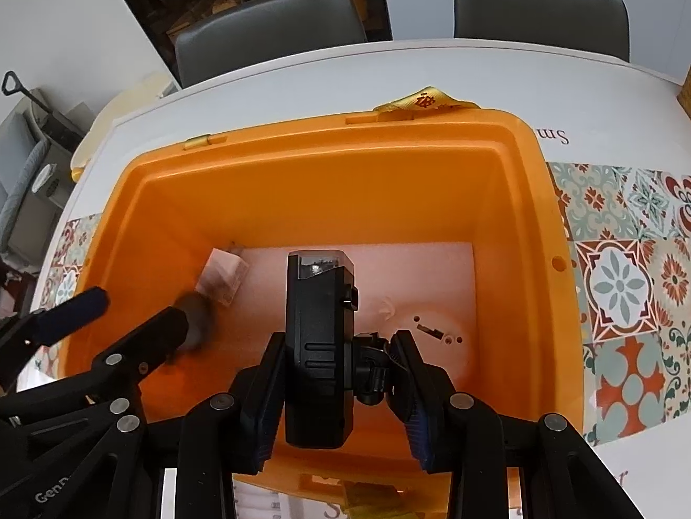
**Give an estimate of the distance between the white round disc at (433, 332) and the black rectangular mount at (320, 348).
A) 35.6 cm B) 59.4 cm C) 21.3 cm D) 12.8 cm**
D

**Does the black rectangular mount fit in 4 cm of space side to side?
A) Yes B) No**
A

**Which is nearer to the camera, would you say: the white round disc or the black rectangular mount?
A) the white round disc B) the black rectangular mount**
B

